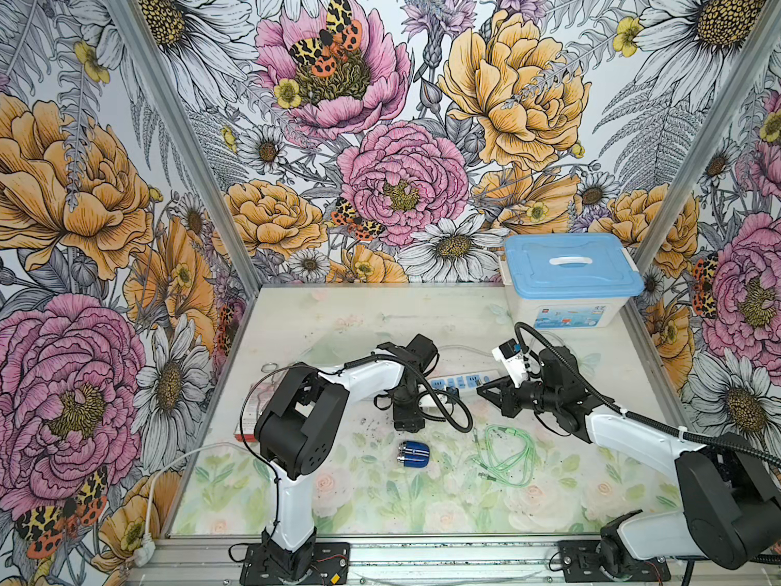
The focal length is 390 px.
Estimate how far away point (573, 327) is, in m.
1.113
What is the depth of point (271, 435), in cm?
52.8
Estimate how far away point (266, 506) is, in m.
0.826
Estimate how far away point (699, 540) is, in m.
0.467
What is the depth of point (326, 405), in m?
0.517
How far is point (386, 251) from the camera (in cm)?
119.0
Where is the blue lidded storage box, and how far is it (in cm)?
(551, 280), 101.6 cm
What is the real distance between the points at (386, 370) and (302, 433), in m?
0.184
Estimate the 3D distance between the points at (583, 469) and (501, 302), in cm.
51.9
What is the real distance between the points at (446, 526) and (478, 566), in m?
0.091
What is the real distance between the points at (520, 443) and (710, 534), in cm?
48.5
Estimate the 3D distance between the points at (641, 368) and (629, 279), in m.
0.242
